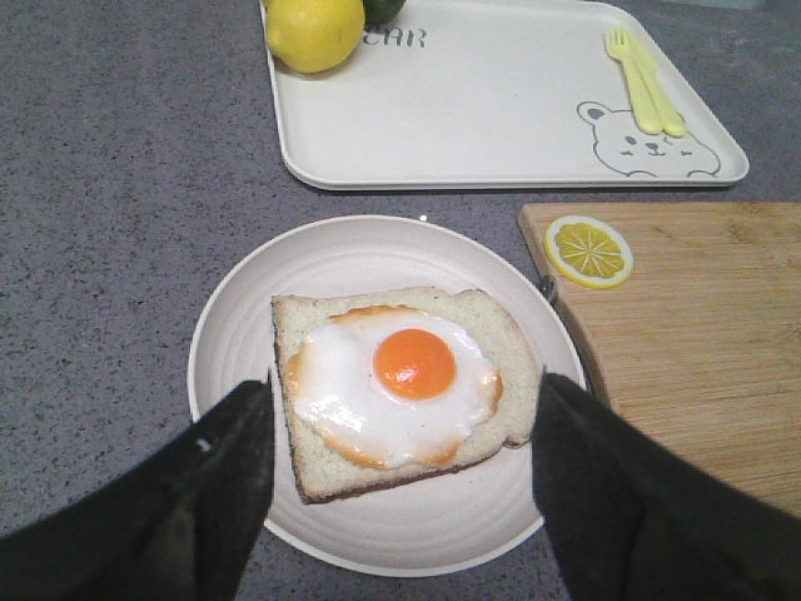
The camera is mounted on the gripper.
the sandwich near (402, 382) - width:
135 mm.
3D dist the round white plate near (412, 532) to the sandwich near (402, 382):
67 mm.
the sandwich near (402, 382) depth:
300 mm.
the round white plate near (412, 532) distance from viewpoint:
277 mm.
